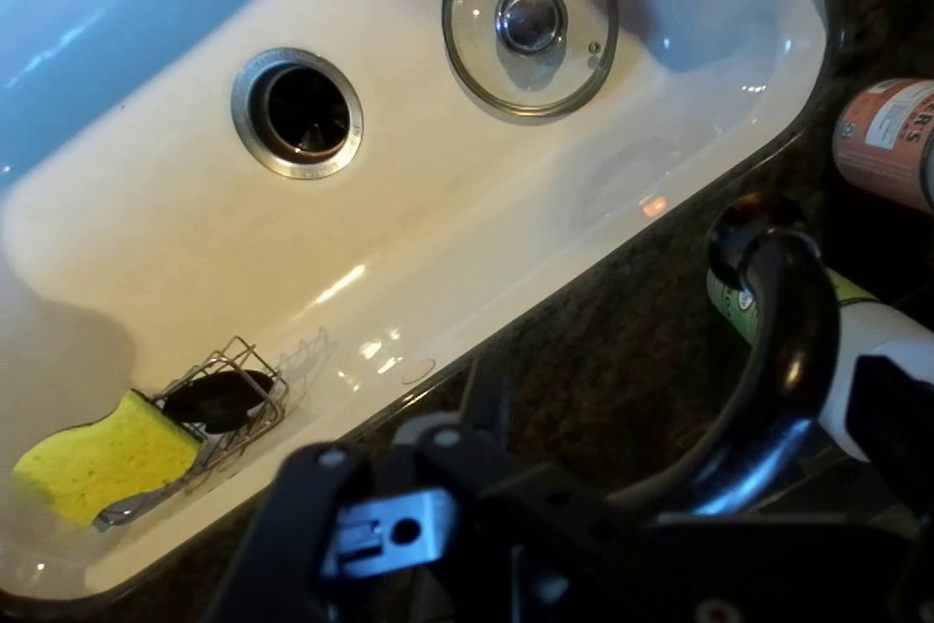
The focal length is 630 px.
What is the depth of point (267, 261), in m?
0.62
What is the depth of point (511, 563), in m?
0.10
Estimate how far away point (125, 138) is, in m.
0.57
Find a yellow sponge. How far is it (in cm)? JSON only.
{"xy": [105, 461], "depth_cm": 49.4}
